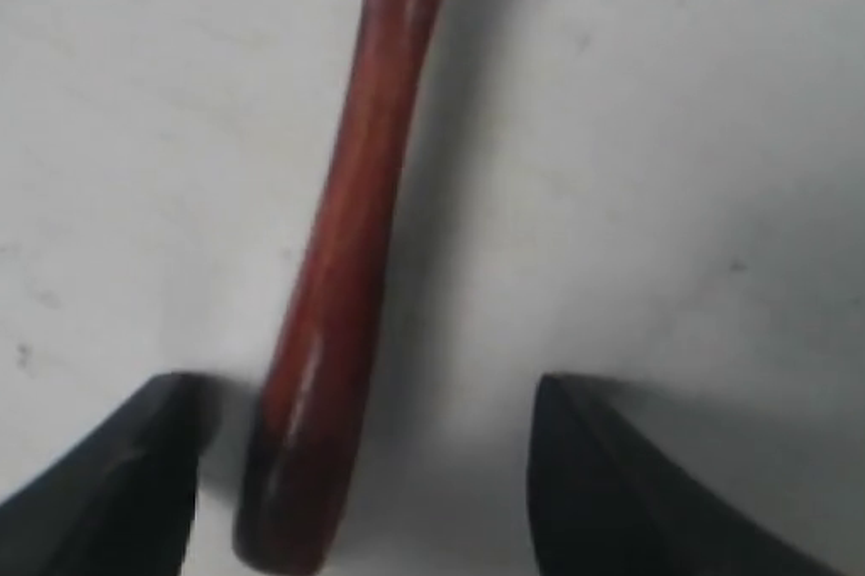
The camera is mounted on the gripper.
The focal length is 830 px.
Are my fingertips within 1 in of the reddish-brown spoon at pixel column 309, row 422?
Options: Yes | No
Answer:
Yes
